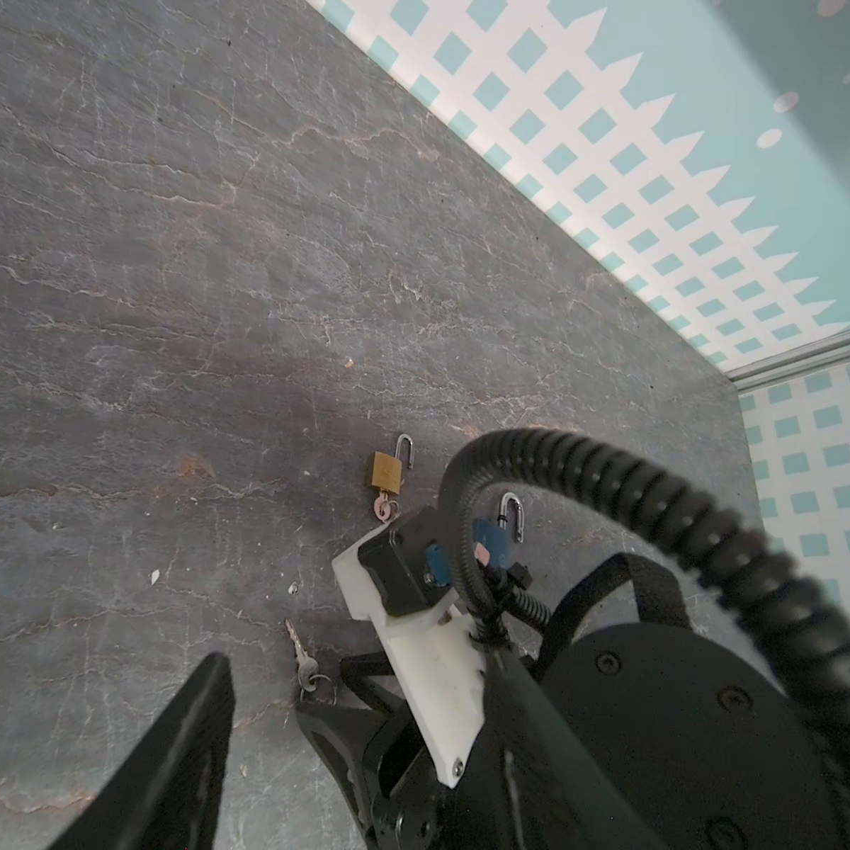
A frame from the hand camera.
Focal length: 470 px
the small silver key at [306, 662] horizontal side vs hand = left
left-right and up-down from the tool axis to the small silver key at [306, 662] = left by 2.7 cm; down by 16.3 cm
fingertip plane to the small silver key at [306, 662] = 12.8 cm
